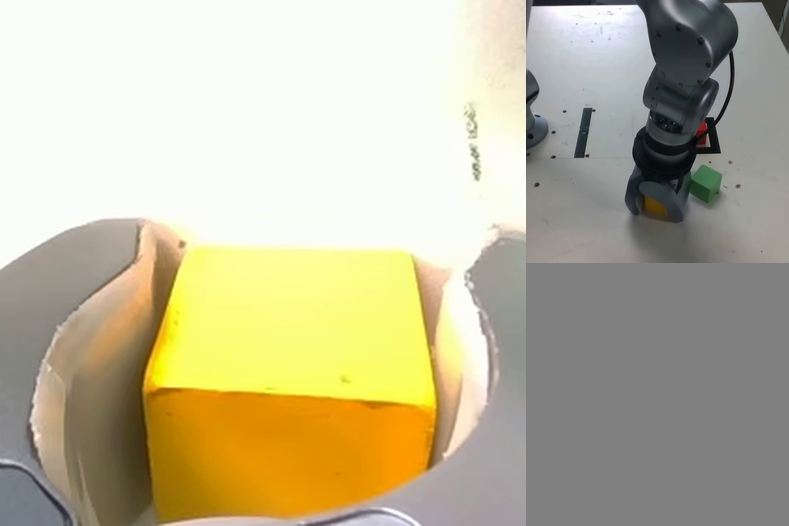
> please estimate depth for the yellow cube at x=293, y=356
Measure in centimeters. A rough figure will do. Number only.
11
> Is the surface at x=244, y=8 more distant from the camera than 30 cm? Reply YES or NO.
NO.
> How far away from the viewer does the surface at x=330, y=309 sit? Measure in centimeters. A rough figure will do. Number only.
12
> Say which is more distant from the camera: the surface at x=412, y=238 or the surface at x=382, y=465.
surface at x=412, y=238
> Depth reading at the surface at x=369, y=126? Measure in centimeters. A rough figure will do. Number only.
12
